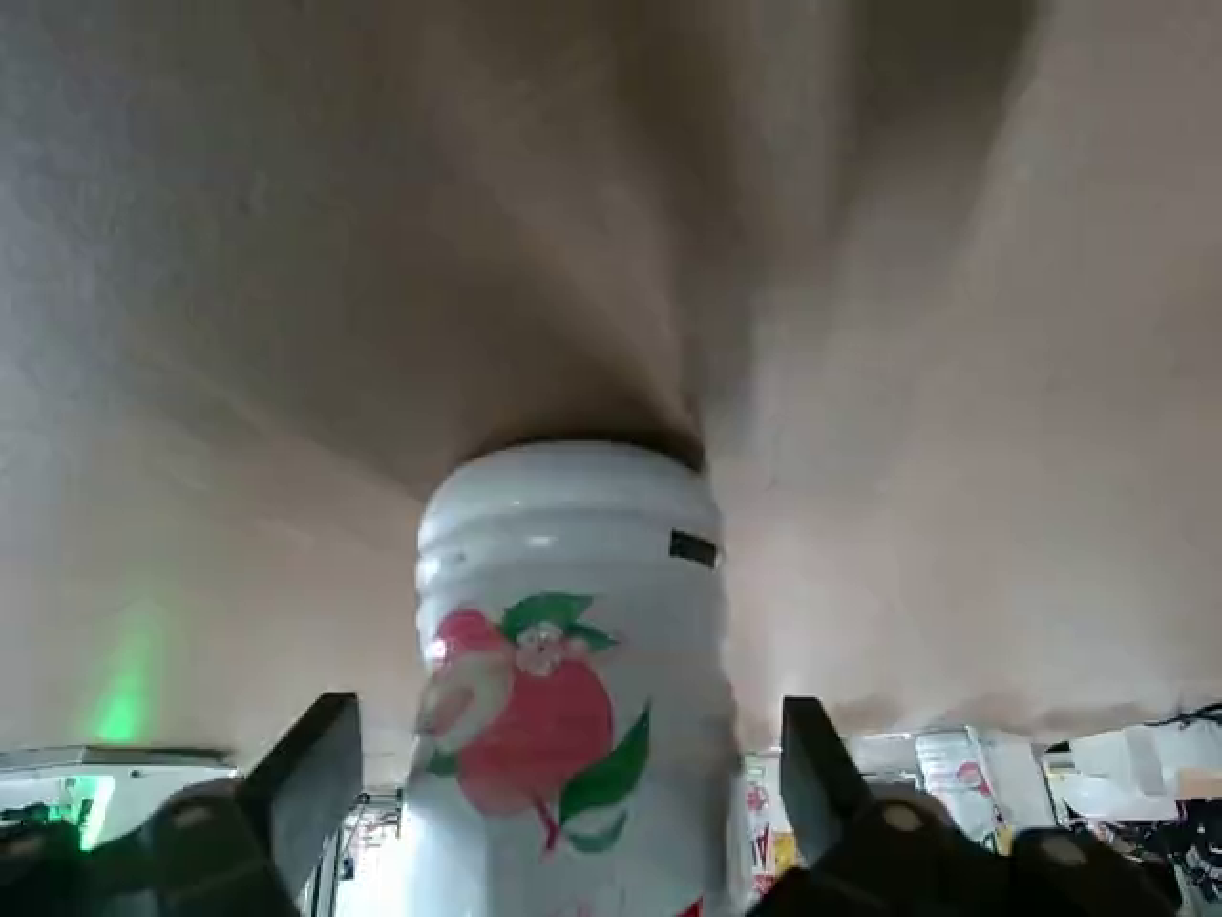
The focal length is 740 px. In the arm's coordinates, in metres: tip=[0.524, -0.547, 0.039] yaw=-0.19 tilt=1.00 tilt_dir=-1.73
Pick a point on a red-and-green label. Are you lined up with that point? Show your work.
Red-and-green label: pixel (545, 715)
Going straight down, the gripper lands at: (568, 509)
Gap right in the picture ≈ -0.001 m
Gap up in the picture ≈ 0.039 m (as if seen from straight overhead; perspective puts the point's pixel below the landing spot)
Picture right, in the arm's axes = (cos(yaw), sin(yaw)) = (cos(-0.19), sin(-0.19)) = (0.982, -0.189)
Picture up, in the arm's axes = (-sin(yaw), cos(yaw)) = (0.189, 0.982)
Move = gap right * picture right + gap up * picture up = -0.001 * (0.982, -0.189) + 0.039 * (0.189, 0.982) = (0.006, 0.038) m
New position = tip + move = (0.524, -0.547) + (0.006, 0.038) = (0.530, -0.509) m
Distance to move = sqrt(0.006^2 + 0.038^2) = 0.038 m
Lined up (within 0.02 m)? 0.038 >= 0.02, so no
